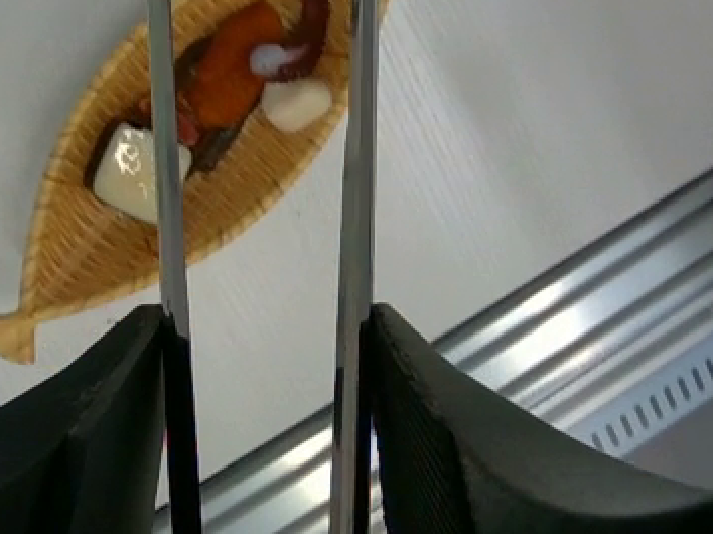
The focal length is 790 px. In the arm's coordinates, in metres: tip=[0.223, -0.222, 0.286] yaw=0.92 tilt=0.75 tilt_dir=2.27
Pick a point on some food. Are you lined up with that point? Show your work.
Food: pixel (299, 103)
Spot straight below the gripper: (168, 187)
Gap right in the picture ~ 0.064 m
Gap up in the picture ~ 0.043 m
Picture right, in the arm's axes = (cos(yaw), sin(yaw)) = (cos(0.92), sin(0.92)) = (0.606, 0.796)
Picture up, in the arm's axes = (-sin(yaw), cos(yaw)) = (-0.796, 0.606)
Move = gap right * picture right + gap up * picture up = 0.064 * (0.606, 0.796) + 0.043 * (-0.796, 0.606) = (0.005, 0.077) m
Target = tip + move = (0.223, -0.222) + (0.005, 0.077) = (0.228, -0.145) m
Length of the move = sqrt(0.005**2 + 0.077**2) = 0.077 m
Lined up (within 0.02 m)? 0.077 >= 0.02, so no
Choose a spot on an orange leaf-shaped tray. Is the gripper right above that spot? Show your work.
Orange leaf-shaped tray: pixel (93, 254)
Spot straight below the gripper: (168, 187)
Gap right in the picture ~ -0.040 m
Gap up in the picture ~ -0.030 m
Picture right, in the arm's axes = (cos(yaw), sin(yaw)) = (cos(0.92), sin(0.92)) = (0.606, 0.796)
Picture up, in the arm's axes = (-sin(yaw), cos(yaw)) = (-0.796, 0.606)
Move = gap right * picture right + gap up * picture up = -0.040 * (0.606, 0.796) + (-0.030) * (-0.796, 0.606) = (0.000, -0.050) m
Target = tip + move = (0.223, -0.222) + (0.000, -0.050) = (0.223, -0.272) m
Length of the move = sqrt(0.000**2 + (-0.050)**2) = 0.050 m
Lined up (within 0.02 m)? 0.050 >= 0.02, so no
